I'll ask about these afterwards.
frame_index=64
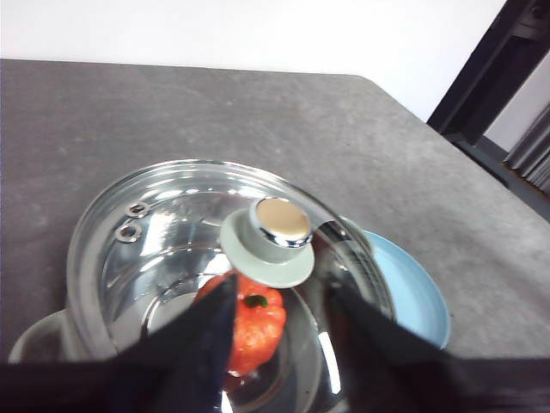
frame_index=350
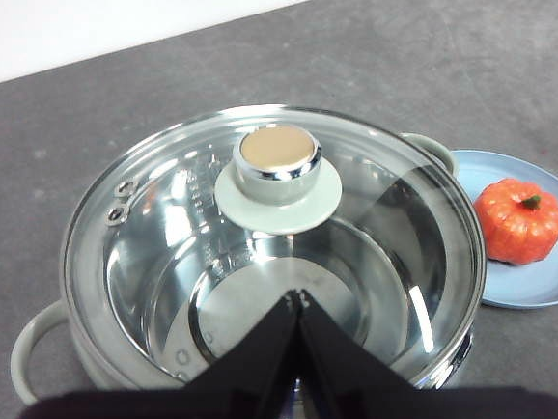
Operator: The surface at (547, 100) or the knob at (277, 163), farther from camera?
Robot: The surface at (547, 100)
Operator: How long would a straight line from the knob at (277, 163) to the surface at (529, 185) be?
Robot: Approximately 0.294 meters
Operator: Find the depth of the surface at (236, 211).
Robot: Approximately 0.228 meters
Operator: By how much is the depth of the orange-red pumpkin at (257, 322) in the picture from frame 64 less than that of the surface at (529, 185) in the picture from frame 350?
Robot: 0.098 meters
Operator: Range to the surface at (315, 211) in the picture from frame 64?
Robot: Approximately 0.374 meters
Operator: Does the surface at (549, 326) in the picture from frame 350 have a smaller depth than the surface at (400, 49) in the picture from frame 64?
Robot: Yep
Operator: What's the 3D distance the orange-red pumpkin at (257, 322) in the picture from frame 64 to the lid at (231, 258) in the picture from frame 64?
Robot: Approximately 0.073 meters
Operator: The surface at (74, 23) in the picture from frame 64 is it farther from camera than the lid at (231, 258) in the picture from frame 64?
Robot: Yep
